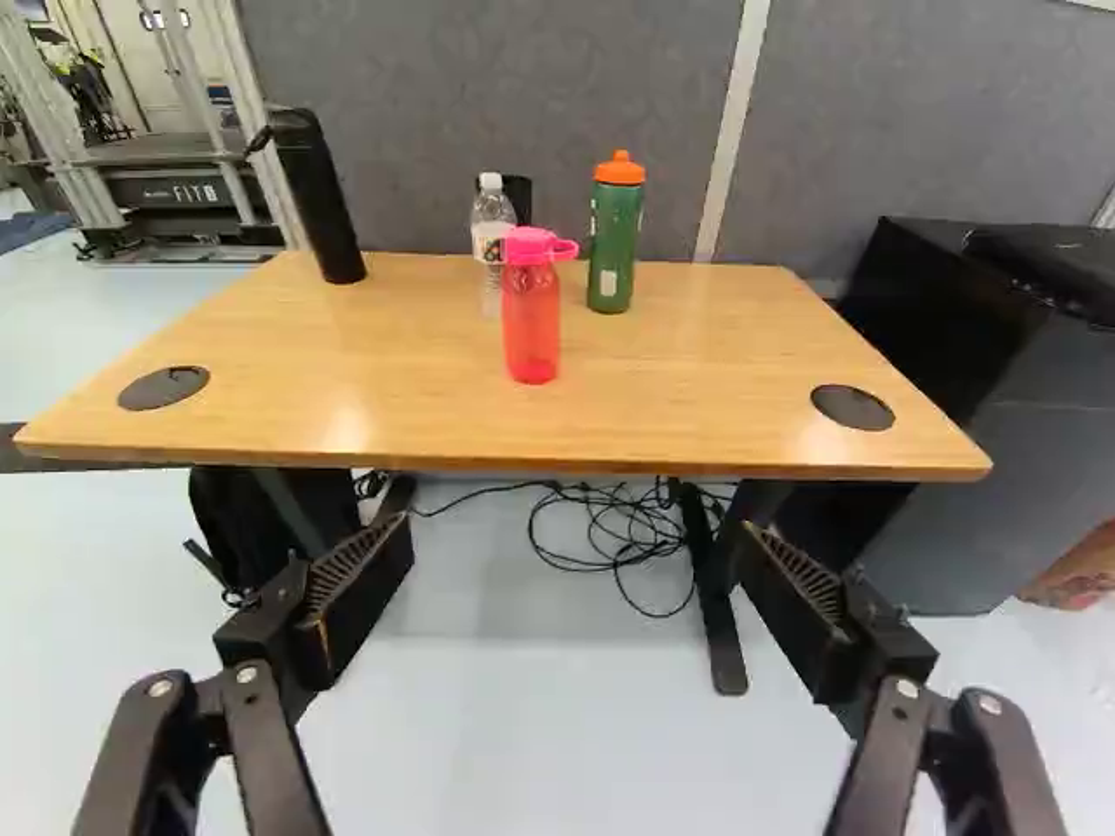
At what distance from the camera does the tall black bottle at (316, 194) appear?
64.3 centimeters.
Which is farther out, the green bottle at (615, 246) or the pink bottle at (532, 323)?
The green bottle.
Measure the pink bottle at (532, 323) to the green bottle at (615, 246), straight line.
23.1 centimeters.
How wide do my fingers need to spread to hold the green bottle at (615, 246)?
6.9 centimeters.
